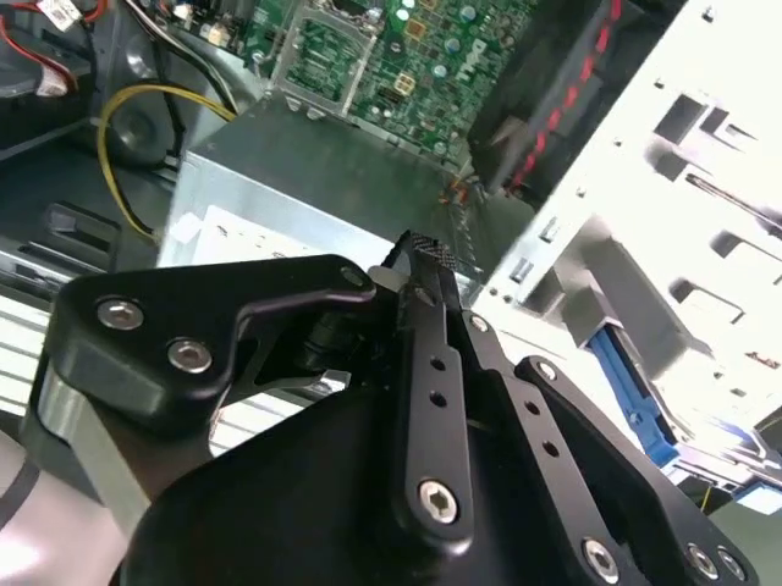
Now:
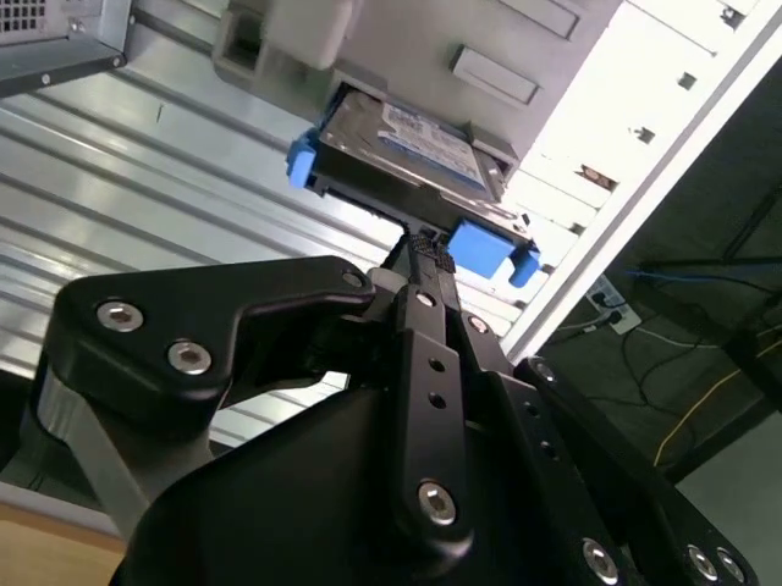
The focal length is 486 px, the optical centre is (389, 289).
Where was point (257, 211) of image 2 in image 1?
hidden
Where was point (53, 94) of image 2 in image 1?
hidden
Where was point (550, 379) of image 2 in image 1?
on the gripper
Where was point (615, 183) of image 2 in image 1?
[779, 363]
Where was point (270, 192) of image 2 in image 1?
hidden
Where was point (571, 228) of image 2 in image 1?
[736, 392]
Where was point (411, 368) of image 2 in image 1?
on the gripper
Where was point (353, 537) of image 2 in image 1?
on the gripper
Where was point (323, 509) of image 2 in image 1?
on the gripper
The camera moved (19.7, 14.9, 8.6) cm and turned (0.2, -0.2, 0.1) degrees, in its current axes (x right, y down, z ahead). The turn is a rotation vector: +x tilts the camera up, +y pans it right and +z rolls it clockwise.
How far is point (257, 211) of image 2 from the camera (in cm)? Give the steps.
Match in image 1: hidden, so can't triangulate
Depth by eye ≈ 38.0 cm
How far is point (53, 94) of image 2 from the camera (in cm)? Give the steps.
Match in image 1: hidden, so can't triangulate
Depth by eye ≈ 33.7 cm
